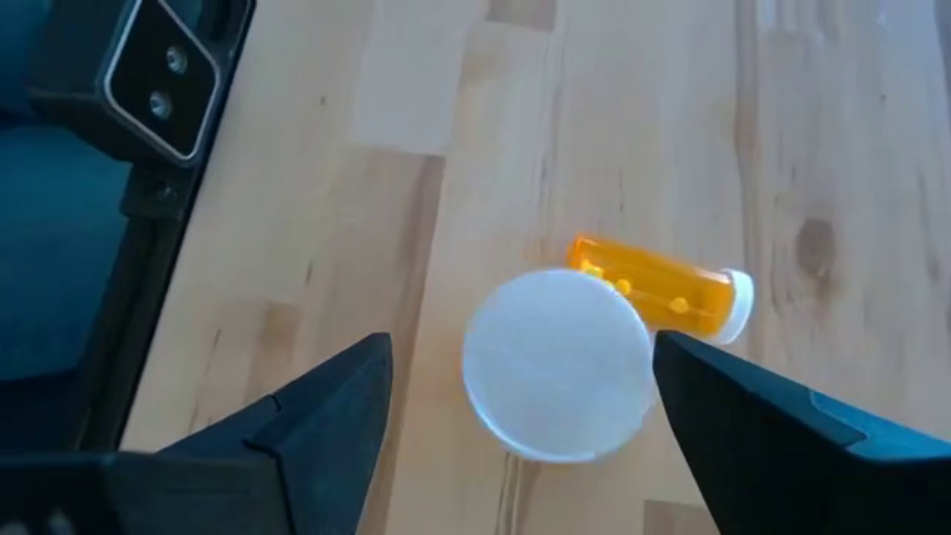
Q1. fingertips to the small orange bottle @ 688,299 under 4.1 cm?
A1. no

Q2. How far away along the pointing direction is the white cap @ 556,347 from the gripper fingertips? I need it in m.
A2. 0.006 m

